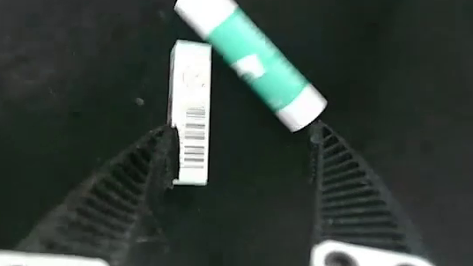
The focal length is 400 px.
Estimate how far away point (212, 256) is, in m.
0.17
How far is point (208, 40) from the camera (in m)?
0.18
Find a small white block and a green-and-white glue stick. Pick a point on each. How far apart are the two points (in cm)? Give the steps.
Small white block: pixel (189, 111), depth ≈ 16.2 cm
Green-and-white glue stick: pixel (249, 53), depth ≈ 17.5 cm
Difference in the image plane ≈ 3.5 cm
Depth difference = 17.5 − 16.2 = 1.3 cm
Total distance = √(difference in the image plane² + depth difference²) = √(3.5² + 1.3²) = 3.7 cm
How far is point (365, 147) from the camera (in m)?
0.19
